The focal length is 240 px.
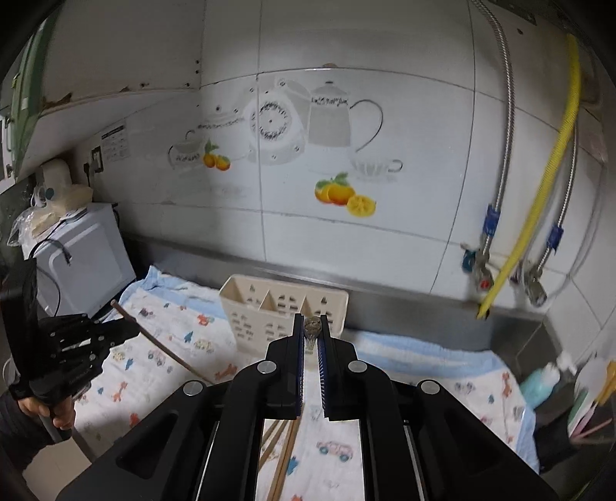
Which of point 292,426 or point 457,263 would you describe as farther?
point 457,263

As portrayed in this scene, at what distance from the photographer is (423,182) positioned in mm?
310

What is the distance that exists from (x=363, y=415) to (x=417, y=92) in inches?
14.28

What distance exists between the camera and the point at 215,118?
0.35 metres

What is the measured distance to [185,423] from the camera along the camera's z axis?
1.98 inches

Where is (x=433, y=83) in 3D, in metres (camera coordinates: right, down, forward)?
(0.175, -0.249, 0.224)

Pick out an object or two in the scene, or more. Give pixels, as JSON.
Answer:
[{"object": "yellow hose", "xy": [539, 192]}, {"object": "holder", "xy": [269, 308]}, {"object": "white appliance", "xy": [77, 262]}]

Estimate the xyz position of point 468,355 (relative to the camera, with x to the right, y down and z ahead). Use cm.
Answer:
(34.9, 20.2, 39.9)

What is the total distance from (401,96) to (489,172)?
0.564ft

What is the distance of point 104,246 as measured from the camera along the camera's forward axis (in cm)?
45.5

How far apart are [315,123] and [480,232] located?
0.32 metres

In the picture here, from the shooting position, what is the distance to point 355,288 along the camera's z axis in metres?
0.42

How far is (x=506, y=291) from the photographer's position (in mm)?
341

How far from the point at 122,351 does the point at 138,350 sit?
0.05 m

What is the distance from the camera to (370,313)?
438mm

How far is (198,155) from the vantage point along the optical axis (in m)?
0.40

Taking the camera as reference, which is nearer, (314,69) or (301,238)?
(314,69)

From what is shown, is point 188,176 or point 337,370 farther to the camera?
point 188,176
